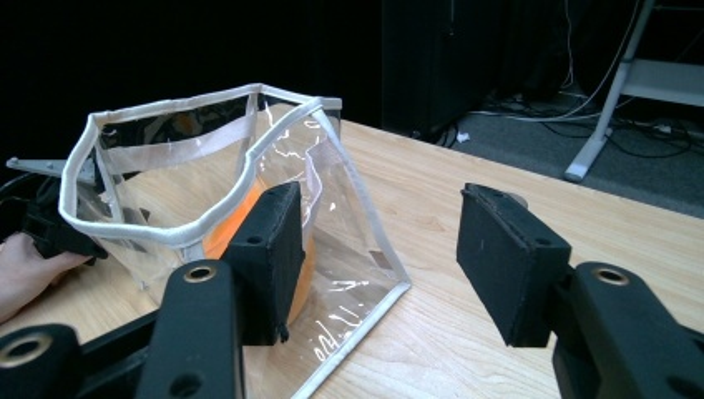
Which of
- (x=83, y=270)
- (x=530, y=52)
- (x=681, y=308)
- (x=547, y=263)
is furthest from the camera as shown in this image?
(x=530, y=52)

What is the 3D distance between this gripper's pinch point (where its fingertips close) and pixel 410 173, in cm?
43.9

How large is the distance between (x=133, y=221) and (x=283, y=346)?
0.203 metres

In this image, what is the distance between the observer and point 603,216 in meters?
0.430

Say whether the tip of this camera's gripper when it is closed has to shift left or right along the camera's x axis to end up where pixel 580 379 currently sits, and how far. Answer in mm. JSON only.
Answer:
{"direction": "right", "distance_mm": 33}

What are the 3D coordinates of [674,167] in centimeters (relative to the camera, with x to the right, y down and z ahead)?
(131.8, -13.0, 145.9)

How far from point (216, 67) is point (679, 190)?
1.762 meters

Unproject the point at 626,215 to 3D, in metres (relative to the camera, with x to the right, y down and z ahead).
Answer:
(0.330, 0.019, 0.430)

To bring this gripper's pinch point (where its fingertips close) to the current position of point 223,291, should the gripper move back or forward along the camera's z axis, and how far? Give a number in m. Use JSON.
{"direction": "back", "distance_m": 0.048}

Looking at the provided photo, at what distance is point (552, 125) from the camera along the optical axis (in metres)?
1.800

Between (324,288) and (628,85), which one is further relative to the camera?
(628,85)

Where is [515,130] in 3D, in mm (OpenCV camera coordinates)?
(820, -342, 1798)

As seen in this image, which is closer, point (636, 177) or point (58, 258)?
point (58, 258)

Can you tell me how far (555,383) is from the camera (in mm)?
292

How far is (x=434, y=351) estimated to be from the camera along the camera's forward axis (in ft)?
1.063

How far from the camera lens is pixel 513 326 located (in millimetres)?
79

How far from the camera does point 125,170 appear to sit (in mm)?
335

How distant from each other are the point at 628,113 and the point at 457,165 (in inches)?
69.54

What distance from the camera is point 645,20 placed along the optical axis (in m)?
1.305

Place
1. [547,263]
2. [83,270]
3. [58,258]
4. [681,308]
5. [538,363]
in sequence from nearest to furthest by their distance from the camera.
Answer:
1. [547,263]
2. [538,363]
3. [681,308]
4. [58,258]
5. [83,270]

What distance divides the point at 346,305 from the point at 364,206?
115 millimetres

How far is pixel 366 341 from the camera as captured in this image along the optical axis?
0.340m

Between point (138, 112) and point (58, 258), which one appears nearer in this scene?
point (138, 112)

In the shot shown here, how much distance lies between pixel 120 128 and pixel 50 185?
138mm

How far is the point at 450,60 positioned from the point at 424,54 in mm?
173

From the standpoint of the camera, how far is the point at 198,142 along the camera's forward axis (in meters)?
0.411

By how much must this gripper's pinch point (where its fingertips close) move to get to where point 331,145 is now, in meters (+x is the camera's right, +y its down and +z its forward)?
(-0.026, -0.052, 0.198)
